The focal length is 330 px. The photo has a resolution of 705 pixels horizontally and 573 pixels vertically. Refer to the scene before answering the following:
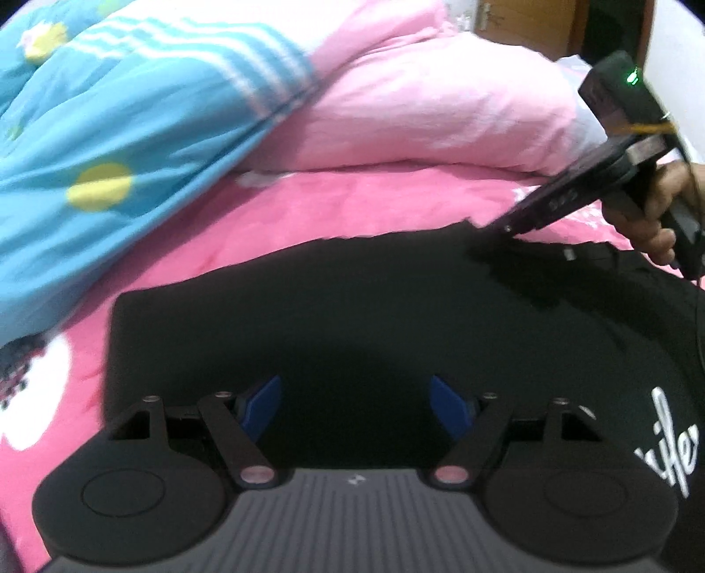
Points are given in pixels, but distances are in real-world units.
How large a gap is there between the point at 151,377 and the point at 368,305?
14.2cm

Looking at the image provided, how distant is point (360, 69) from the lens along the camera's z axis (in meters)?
0.289

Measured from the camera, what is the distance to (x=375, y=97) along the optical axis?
29.5 cm

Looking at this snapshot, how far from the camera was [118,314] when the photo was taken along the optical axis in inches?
7.58

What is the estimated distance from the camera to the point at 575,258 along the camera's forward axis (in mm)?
252

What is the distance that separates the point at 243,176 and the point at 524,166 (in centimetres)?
34.2

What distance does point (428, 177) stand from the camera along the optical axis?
328 mm

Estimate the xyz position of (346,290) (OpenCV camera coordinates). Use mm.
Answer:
(-4, -6, 210)

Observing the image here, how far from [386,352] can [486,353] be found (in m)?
0.062

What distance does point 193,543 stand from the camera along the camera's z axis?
37 mm

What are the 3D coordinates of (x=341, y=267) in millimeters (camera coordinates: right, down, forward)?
(-8, -21, 223)

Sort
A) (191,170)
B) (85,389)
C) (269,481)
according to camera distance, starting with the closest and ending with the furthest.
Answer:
(269,481), (85,389), (191,170)

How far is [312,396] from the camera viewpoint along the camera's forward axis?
165mm

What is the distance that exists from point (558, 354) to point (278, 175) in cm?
30.5

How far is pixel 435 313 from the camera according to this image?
201 mm

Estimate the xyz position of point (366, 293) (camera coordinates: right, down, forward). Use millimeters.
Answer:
(9, -4, 209)

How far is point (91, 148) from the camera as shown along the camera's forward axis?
0.577 ft

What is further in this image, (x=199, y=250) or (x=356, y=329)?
(x=199, y=250)

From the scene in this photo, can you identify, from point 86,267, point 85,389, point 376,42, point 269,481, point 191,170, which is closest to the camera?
point 269,481

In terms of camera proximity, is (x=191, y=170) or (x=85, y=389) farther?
(x=191, y=170)

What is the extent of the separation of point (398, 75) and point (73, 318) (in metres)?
0.389

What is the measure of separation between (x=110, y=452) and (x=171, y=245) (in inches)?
9.01

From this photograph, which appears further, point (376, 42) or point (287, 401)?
point (376, 42)
